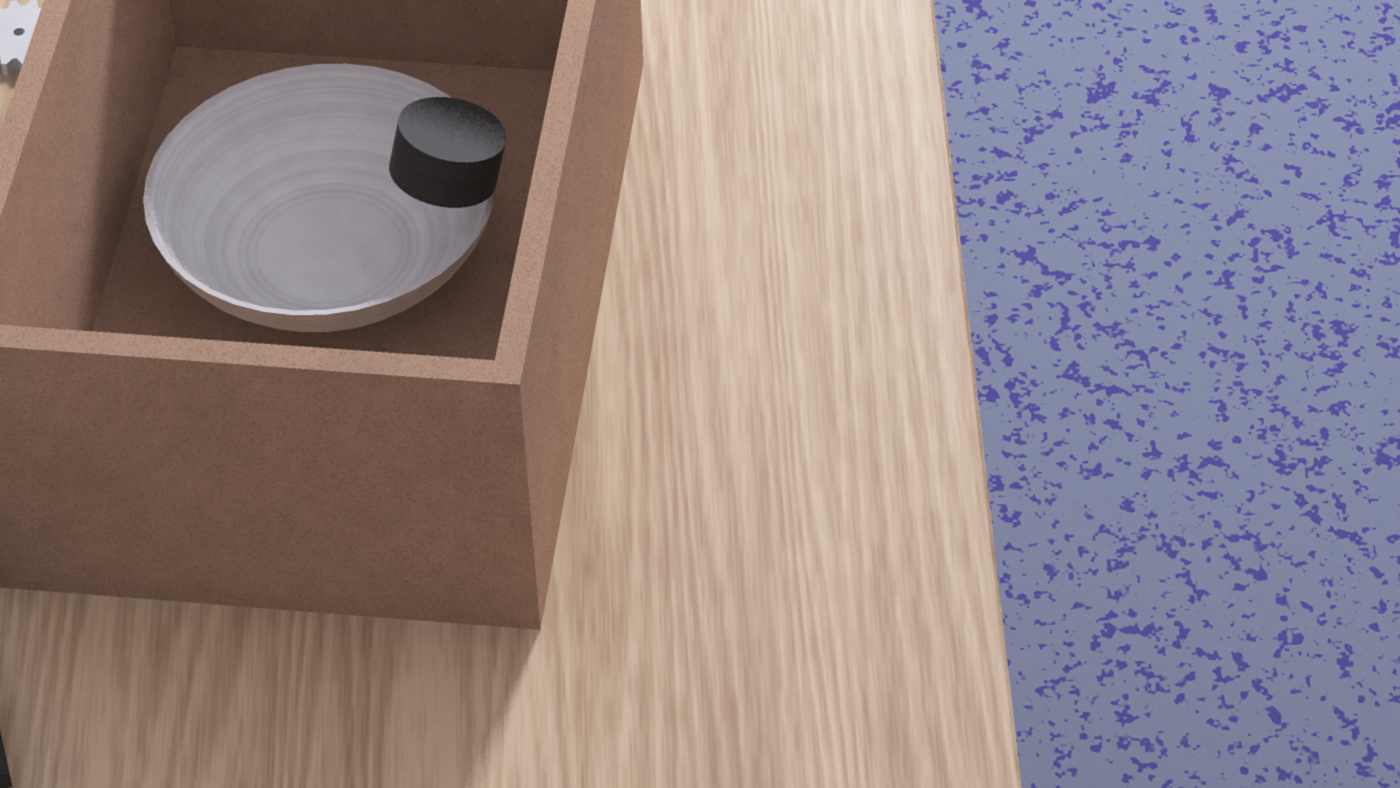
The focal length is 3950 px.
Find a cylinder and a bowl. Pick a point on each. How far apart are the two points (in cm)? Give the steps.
Cylinder: at (447, 152), depth: about 190.5 cm
Bowl: at (303, 202), depth: about 200.1 cm
Gap across the image: about 8.2 cm
Depth gap = 200.1 - 190.5 = 9.6 cm
Total distance = sqrt(gap across the image^2 + depth gap^2) = sqrt(8.2^2 + 9.6^2) = 12.6 cm
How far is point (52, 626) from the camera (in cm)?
183.1
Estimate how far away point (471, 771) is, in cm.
177.1
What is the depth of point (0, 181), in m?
1.786
